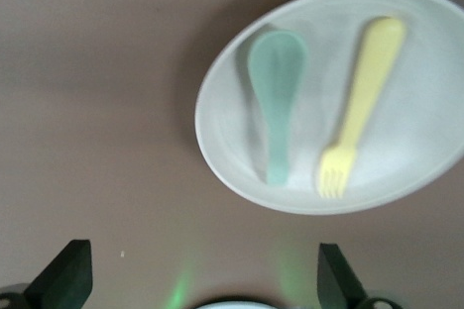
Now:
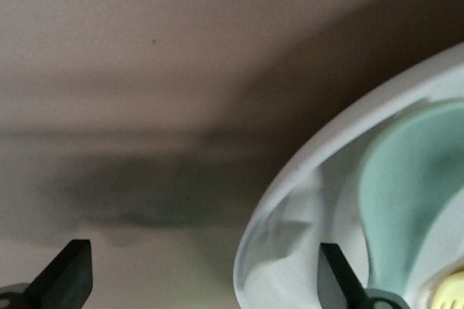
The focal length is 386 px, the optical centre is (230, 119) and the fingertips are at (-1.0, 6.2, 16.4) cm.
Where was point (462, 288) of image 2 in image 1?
[334, 157]
